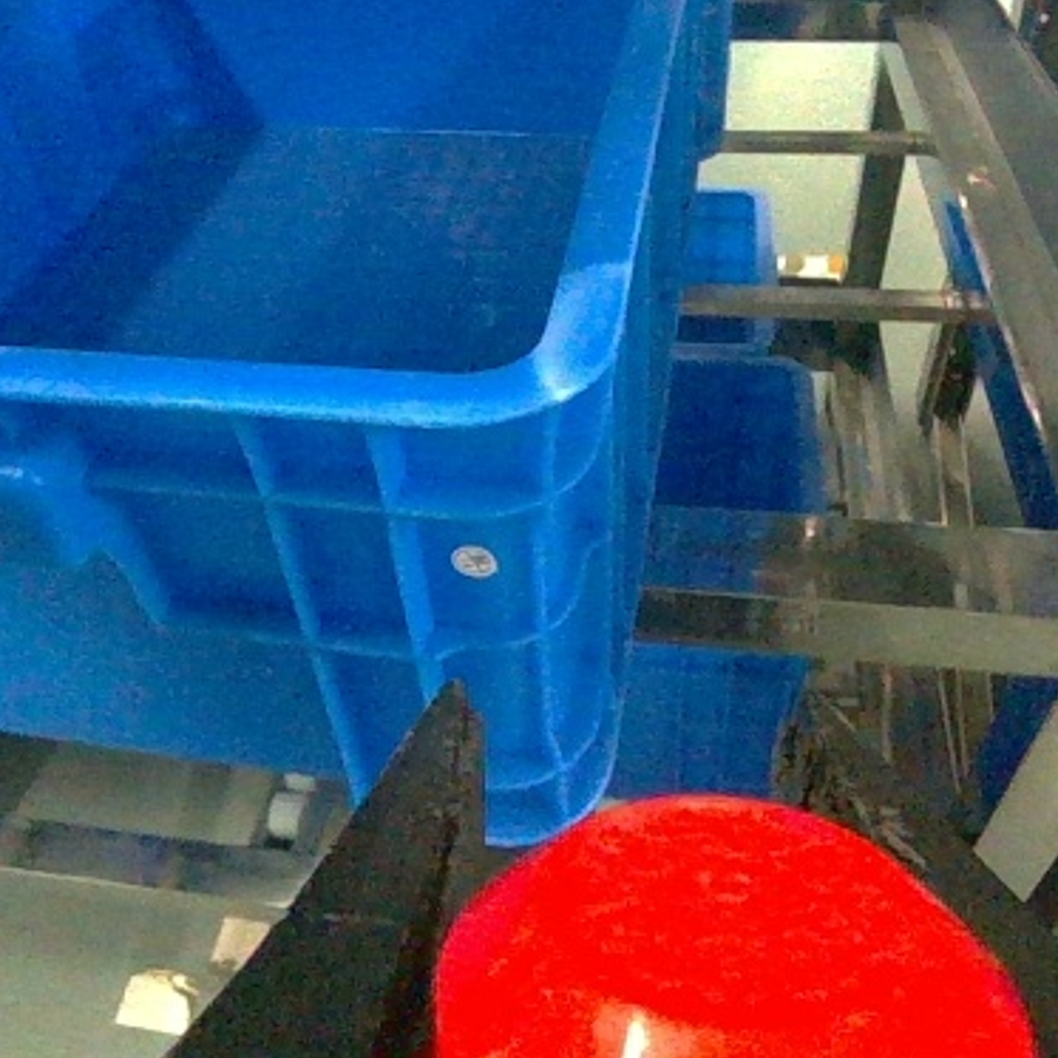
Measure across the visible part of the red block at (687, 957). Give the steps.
Actual span ≈ 3.2 cm
Edge pixels: (441, 957), (994, 957)
Span in the image = 994 - 441 = 553 px
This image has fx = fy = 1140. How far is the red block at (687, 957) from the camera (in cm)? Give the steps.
Depth = focal length · actual span / span in the image = 1140 · 3.2 / 553 = 6.6 cm
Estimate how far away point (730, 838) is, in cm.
7.1
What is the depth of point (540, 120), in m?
0.625
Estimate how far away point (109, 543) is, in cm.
24.7
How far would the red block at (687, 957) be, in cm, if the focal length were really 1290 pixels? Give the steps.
Depth = focal length · actual span / span in the image = 1290 · 3.2 / 553 = 7.5 cm
